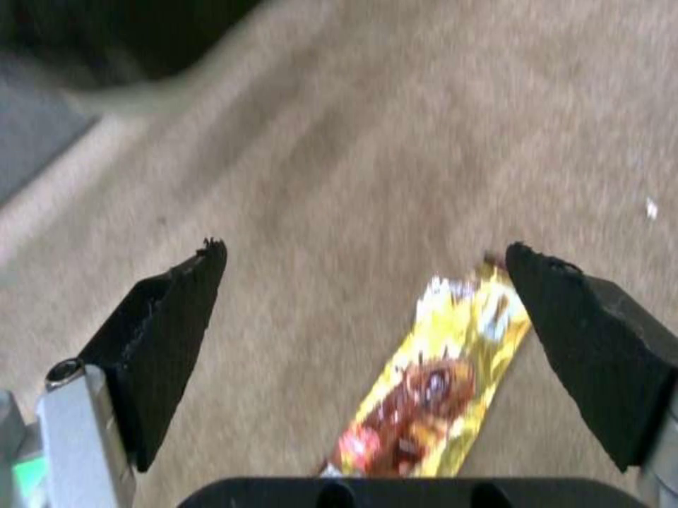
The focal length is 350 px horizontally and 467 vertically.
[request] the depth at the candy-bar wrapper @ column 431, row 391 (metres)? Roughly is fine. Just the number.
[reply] 0.25
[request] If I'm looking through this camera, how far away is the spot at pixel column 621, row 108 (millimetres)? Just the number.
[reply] 316
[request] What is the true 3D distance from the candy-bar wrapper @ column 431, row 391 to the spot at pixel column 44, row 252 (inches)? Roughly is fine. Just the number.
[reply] 20
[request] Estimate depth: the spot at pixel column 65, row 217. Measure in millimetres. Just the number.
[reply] 483
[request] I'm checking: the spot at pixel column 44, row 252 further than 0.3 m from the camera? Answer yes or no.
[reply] Yes
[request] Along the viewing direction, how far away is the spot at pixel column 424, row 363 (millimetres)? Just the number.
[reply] 260
